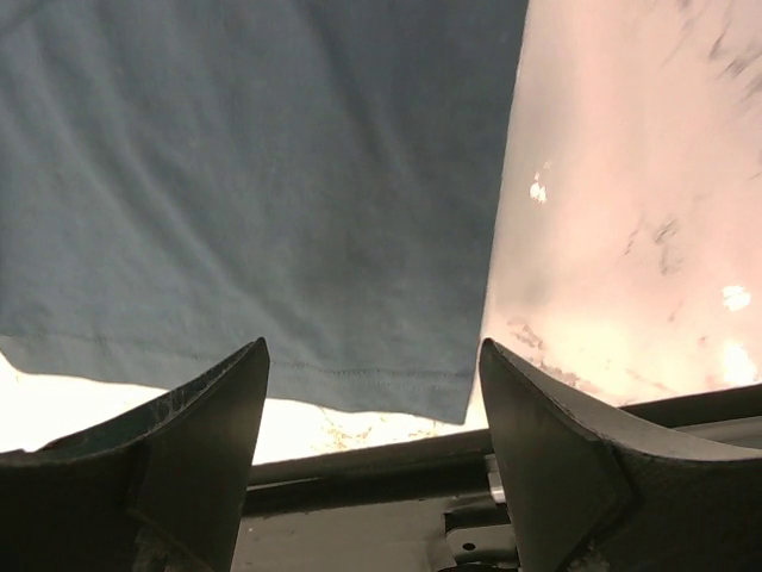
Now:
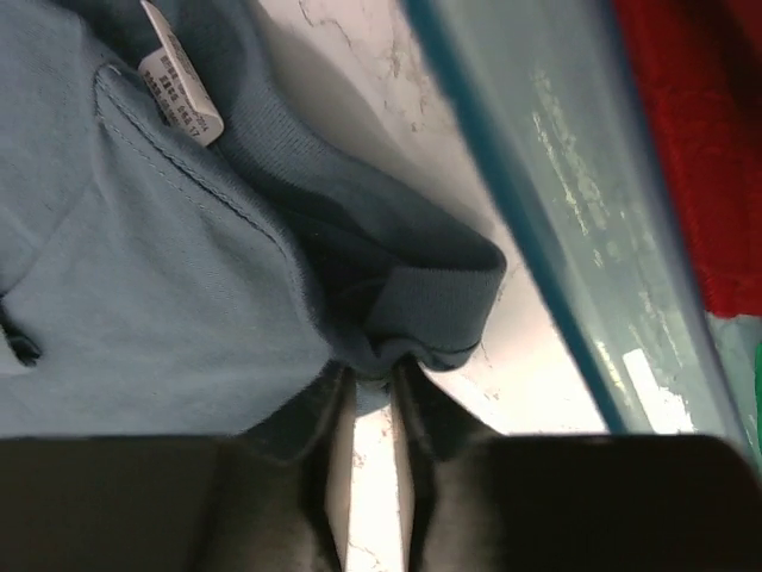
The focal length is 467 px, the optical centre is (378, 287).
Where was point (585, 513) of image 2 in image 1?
on the gripper
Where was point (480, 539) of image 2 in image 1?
on the gripper
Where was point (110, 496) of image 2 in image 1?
on the gripper
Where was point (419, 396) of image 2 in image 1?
on the gripper
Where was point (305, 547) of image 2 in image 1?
on the gripper
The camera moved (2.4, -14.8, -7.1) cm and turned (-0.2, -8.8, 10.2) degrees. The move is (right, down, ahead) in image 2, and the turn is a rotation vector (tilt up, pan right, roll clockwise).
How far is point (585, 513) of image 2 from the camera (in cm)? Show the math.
In image 1: it moves with the camera, so can't triangulate
Estimated depth ~ 3.1 cm
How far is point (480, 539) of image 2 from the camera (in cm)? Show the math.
In image 1: it moves with the camera, so can't triangulate
Estimated depth ~ 3.8 cm
